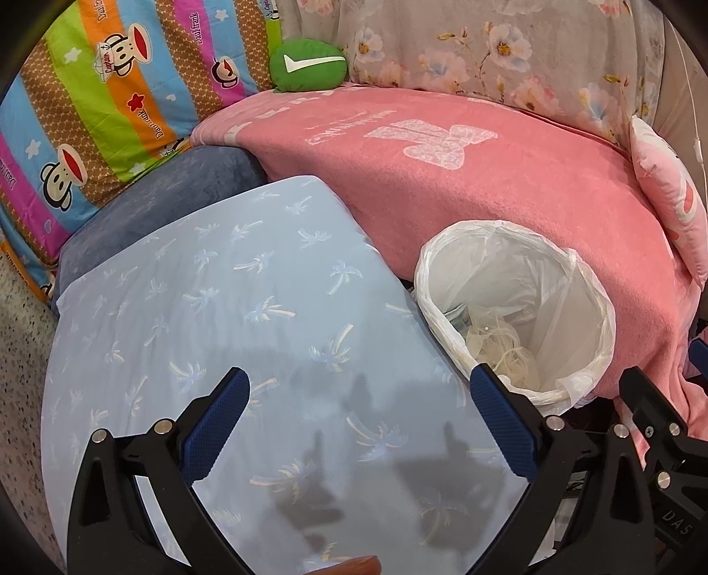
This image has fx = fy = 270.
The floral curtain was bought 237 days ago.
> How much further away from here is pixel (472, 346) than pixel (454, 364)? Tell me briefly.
The extra depth of pixel (472, 346) over pixel (454, 364) is 0.177 meters.
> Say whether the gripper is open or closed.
The gripper is open.
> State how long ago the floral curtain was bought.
237 days ago
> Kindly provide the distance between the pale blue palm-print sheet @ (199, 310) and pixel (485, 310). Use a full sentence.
The pale blue palm-print sheet @ (199, 310) and pixel (485, 310) sit about 0.437 meters from each other.
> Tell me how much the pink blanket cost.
I can't tell the price of the pink blanket from a photo.
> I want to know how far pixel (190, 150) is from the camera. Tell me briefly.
Pixel (190, 150) appears at a camera distance of 0.795 meters.
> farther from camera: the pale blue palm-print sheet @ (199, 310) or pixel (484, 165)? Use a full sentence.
Of the pale blue palm-print sheet @ (199, 310) and pixel (484, 165), the one farther from the camera is pixel (484, 165).
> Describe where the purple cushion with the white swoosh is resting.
That cushion is green, not purple.
